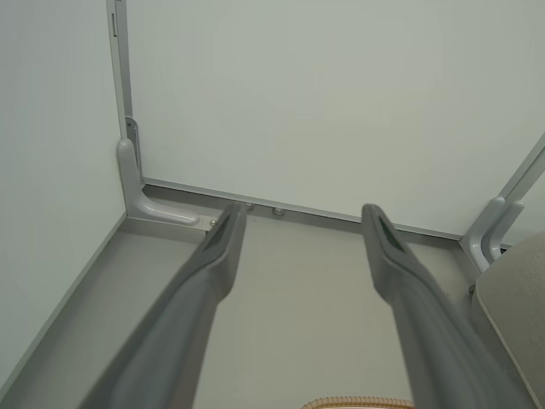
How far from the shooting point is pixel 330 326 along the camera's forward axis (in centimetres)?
63.8

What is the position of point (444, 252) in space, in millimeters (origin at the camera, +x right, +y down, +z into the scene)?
(563, 156, 896)

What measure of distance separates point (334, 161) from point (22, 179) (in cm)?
60.8

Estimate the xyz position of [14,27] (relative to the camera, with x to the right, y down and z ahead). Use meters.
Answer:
(-0.278, -0.191, 0.321)

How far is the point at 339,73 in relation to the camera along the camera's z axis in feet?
2.039

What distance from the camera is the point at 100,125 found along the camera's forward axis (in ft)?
1.755

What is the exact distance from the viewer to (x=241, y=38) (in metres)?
0.604

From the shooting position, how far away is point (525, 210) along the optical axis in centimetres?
77.9

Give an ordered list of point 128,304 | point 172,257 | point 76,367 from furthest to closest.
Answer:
point 172,257 > point 128,304 > point 76,367

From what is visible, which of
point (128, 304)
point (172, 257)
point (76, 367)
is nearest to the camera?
point (76, 367)

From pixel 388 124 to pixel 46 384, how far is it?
0.842 meters

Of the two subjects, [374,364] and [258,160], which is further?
[258,160]

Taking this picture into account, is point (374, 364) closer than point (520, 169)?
Yes

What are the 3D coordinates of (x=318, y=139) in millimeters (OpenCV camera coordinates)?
(115, -161, 714)

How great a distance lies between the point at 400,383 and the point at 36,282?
2.187 feet

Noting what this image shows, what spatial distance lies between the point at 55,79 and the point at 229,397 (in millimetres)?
560

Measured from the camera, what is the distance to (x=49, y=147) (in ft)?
1.359

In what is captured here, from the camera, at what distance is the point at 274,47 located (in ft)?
1.991

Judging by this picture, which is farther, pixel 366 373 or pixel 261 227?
pixel 261 227

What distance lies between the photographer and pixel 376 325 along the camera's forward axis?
0.654m

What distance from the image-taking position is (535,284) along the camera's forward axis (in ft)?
1.582

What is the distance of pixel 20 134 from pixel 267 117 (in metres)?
0.460

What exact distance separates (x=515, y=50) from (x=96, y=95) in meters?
0.811
